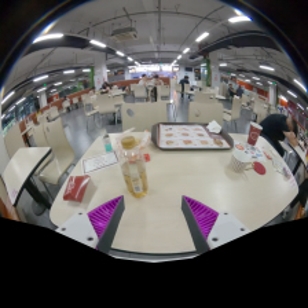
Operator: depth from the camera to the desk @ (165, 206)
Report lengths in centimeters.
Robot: 29.9 cm
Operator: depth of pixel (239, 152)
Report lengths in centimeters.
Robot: 38.9 cm
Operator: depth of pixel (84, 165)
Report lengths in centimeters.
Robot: 44.8 cm
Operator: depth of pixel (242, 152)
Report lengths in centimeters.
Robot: 38.6 cm
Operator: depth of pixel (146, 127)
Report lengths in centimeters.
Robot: 90.5 cm
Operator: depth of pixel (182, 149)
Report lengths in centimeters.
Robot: 50.7 cm
